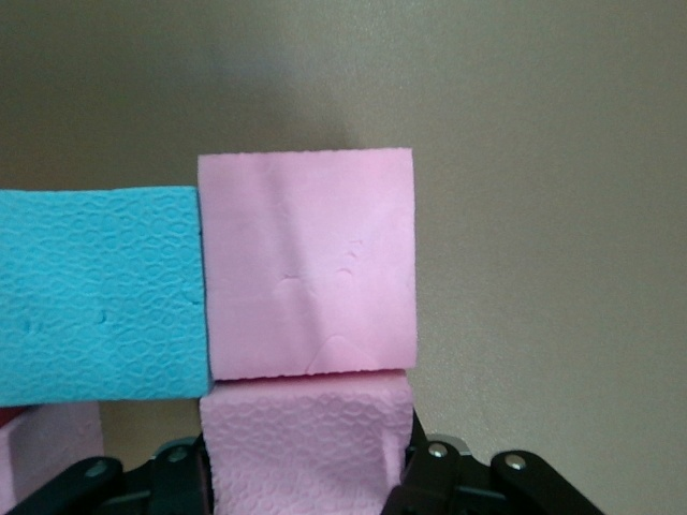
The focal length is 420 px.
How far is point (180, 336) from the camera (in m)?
0.12
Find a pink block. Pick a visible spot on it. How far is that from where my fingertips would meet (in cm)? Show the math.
Where the fingertips would meet: at (318, 410), depth ≈ 16.4 cm
Pink block: at (308, 231), depth ≈ 11.3 cm
Forward = object depth - fingertip depth = 11.3 - 16.4 = -5.1 cm
Right of the fingertips ≈ 0.1 cm
Down from the fingertips ≈ -6.7 cm
Distance = √(forward² + right² + down²) = √((-5.1)² + 0.1² + (-6.7)²) = 8.4 cm
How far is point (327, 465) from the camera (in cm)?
11.5
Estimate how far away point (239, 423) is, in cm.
11.2
